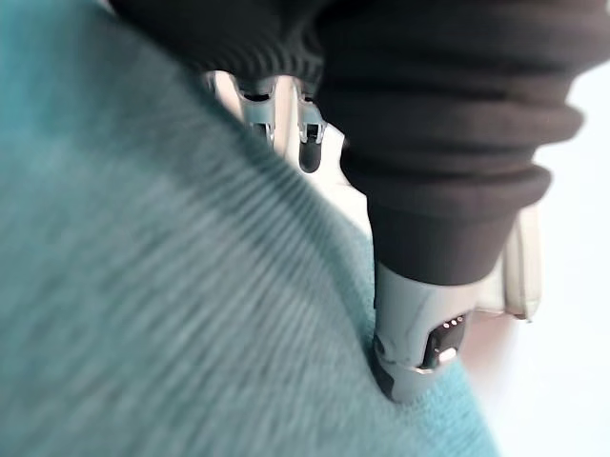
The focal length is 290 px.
| camera-to-teal fabric @ (144, 315) distance (inches) | 2.2 |
| the surface at (215, 195) distance from viewpoint (inches) | 2.9 |
| closer to camera (the surface at (294, 254) vs the surface at (317, 14)) | surface at (317, 14) |
